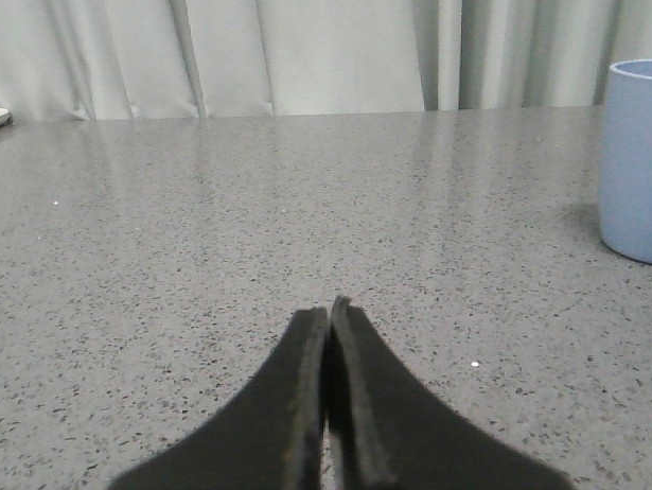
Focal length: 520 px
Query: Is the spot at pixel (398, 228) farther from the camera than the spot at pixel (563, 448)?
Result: yep
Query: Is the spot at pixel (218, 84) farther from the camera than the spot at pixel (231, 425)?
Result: yep
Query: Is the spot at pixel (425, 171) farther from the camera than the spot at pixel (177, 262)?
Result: yep
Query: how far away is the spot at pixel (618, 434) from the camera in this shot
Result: about 7.6 inches
